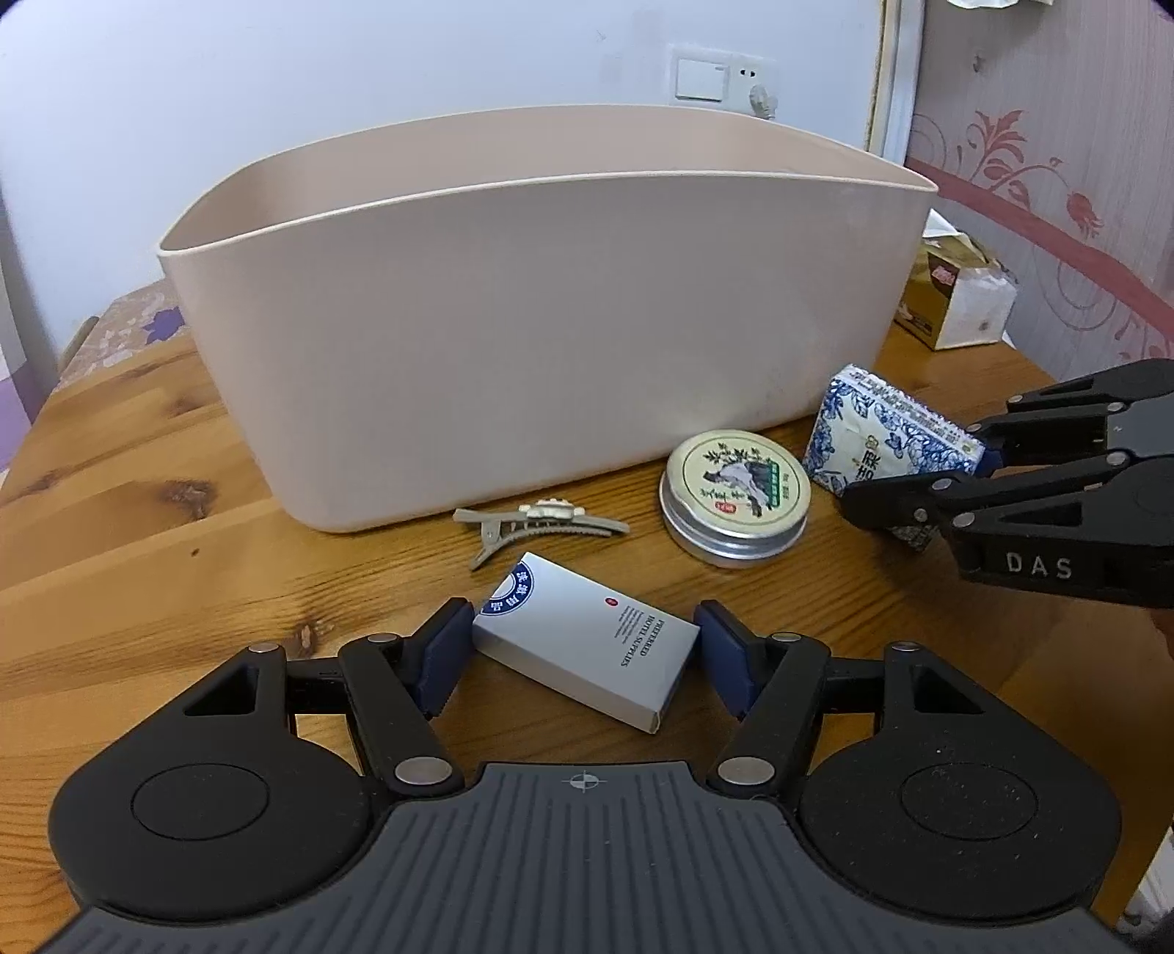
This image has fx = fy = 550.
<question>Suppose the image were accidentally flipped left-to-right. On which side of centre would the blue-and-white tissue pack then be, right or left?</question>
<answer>Left.</answer>
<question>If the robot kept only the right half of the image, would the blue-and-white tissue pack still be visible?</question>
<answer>Yes.</answer>
